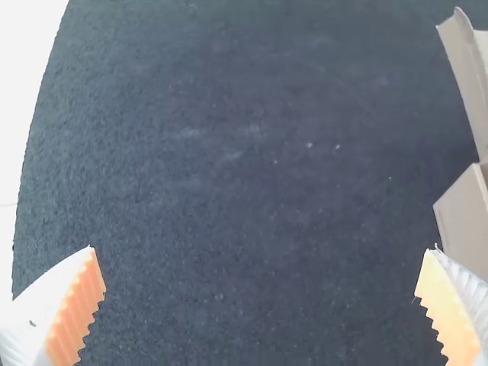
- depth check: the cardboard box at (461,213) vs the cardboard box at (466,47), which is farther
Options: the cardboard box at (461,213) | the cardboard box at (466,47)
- the cardboard box at (461,213)
